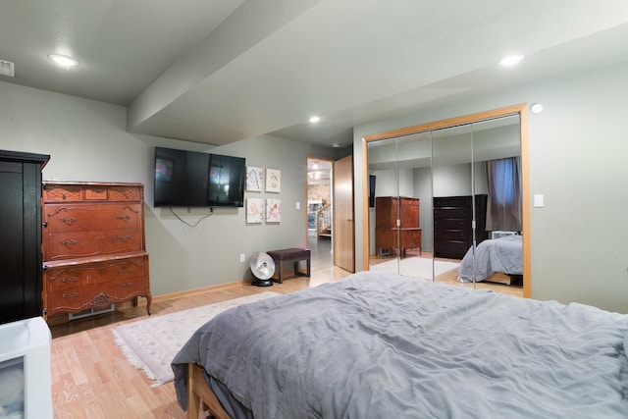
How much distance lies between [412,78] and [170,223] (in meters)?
3.40

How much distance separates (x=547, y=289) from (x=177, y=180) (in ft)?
14.6

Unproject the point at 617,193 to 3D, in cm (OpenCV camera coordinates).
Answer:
(276, -14, 266)

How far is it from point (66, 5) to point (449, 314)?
2.90 metres

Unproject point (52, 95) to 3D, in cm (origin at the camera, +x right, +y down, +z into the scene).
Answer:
(-284, -123, 318)

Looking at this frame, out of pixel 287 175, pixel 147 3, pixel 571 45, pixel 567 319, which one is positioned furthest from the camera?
pixel 287 175

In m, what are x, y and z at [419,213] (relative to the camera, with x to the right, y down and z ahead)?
(1.50, 0.06, 4.16)

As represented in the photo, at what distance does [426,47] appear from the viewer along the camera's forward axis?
176 cm

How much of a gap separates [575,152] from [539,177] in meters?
0.36

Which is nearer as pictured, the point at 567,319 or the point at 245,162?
the point at 567,319

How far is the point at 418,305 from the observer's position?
168cm

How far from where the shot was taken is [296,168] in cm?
551

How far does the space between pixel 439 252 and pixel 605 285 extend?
63.0 inches

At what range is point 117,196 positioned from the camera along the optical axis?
3227 millimetres

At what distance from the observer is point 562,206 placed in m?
2.92

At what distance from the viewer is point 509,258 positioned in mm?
3361

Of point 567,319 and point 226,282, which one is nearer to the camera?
point 567,319

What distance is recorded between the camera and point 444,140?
3848 mm

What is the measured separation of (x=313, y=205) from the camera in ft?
44.9

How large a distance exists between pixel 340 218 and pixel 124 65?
4203 millimetres

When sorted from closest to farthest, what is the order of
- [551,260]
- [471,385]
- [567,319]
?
1. [471,385]
2. [567,319]
3. [551,260]

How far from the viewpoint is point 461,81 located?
9.84 feet

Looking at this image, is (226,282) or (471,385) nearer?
(471,385)
